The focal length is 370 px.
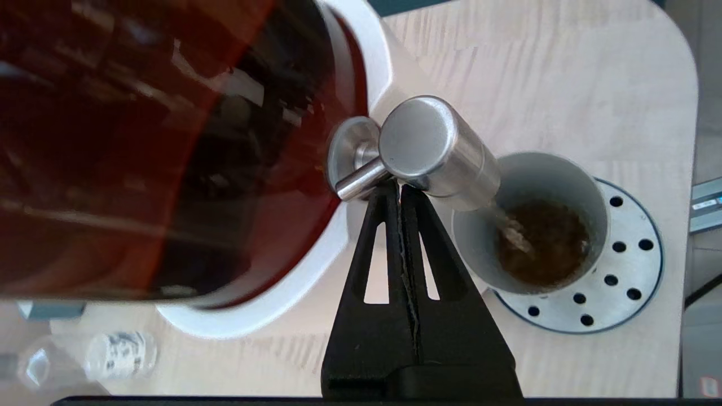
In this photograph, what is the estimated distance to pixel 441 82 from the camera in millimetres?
426

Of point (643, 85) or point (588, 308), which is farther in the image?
point (643, 85)

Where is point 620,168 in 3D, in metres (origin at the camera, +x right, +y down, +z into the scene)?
(0.215, -0.032, 0.305)

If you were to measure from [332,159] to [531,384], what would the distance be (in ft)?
0.901

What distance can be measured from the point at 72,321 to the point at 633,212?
102.0 centimetres

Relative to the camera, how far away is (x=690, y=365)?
62.3 cm

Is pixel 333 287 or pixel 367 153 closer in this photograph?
pixel 367 153

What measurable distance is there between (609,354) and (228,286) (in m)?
0.284

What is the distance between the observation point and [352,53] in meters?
0.169

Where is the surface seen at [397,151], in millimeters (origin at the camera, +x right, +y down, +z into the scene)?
(10, -15, 101)

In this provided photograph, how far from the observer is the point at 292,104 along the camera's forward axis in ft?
0.464

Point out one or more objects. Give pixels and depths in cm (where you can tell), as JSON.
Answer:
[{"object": "steel dispenser tap", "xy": [437, 149], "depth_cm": 9.5}, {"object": "small clear bottle", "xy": [113, 354]}, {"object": "grey-blue cup", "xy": [528, 226]}, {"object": "round perforated drip tray", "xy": [626, 265], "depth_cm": 24.7}]

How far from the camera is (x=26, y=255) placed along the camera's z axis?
4.31 inches

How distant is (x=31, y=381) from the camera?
1.622 feet

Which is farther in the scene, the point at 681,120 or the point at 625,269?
the point at 681,120

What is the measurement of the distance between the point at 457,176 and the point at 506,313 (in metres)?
0.267

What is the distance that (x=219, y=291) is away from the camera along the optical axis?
166mm

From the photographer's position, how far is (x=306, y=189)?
15.2 cm
